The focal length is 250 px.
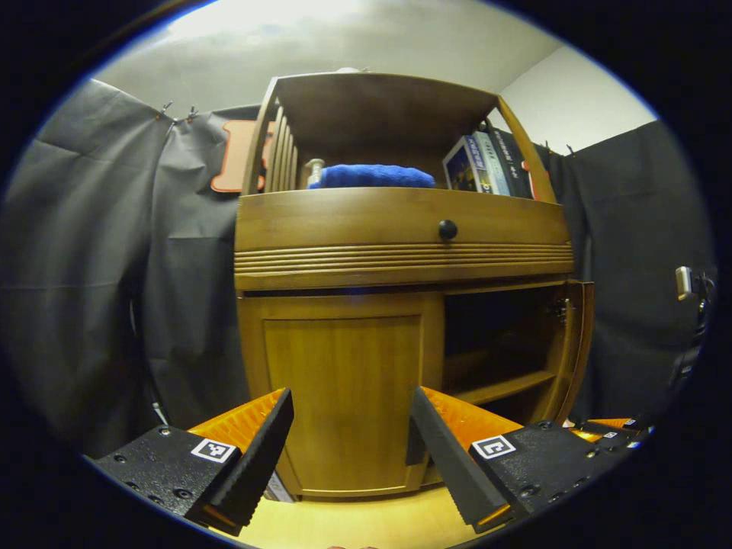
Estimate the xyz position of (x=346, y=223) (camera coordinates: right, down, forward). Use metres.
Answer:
(-0.025, -0.076, 0.308)

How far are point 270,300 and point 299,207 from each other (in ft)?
0.472

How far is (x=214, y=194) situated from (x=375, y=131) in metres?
0.558

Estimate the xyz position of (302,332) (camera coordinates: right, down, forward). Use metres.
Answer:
(-0.081, 0.085, 0.297)

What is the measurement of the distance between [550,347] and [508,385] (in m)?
0.123

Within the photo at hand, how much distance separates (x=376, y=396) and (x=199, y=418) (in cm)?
61.5

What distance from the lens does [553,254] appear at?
33.3 centimetres

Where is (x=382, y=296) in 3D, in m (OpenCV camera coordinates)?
(0.021, 0.032, 0.307)

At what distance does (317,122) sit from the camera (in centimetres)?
59.4

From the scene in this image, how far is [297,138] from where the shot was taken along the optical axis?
2.185 ft

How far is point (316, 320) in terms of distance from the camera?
0.299 m

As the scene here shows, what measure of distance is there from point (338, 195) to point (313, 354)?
0.243m

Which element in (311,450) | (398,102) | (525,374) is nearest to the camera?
(311,450)

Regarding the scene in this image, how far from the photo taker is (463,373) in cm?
45.4

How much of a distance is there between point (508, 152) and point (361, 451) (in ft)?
2.563

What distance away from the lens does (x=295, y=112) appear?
0.535 m

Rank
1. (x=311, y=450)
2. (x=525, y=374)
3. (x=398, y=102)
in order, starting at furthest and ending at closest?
(x=398, y=102) > (x=525, y=374) > (x=311, y=450)

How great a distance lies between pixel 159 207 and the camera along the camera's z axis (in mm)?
502

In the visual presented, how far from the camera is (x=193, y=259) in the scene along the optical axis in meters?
0.553

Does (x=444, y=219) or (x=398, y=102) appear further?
(x=398, y=102)

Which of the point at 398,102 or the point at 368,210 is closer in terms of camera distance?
the point at 368,210

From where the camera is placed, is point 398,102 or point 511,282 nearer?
point 511,282

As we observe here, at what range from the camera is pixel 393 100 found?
504 millimetres
